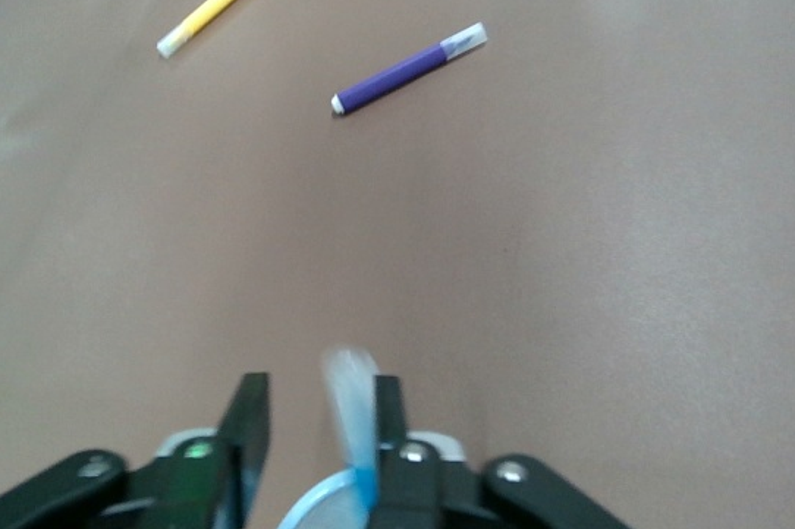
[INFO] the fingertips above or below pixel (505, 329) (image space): Below.
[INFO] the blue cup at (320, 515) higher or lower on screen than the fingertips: Lower.
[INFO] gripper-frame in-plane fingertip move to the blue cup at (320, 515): 0.4 cm left / 6.4 cm down.
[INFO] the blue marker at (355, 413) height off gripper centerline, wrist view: 2.8 cm down.
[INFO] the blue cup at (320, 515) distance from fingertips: 7.6 cm.
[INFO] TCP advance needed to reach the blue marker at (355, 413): 5.2 cm.
